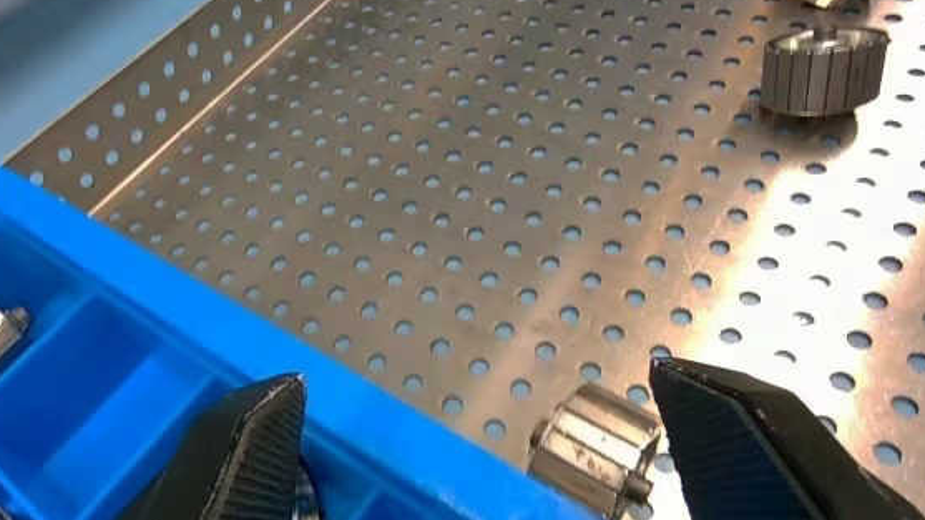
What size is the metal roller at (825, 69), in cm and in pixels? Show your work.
Actual span ≈ 3.1 cm
Edges: (825, 29), (825, 115)
Apparent span = 115 - 29 = 86 px
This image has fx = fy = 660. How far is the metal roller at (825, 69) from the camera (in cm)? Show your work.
Depth = focal length · actual span / apparent span = 660 · 3.1 / 86 = 23.8 cm
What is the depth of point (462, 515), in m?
0.119
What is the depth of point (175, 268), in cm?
17.2
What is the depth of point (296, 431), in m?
0.103
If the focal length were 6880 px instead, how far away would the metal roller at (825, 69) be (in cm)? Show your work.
Depth = focal length · actual span / apparent span = 6880 · 3.1 / 86 = 248.0 cm
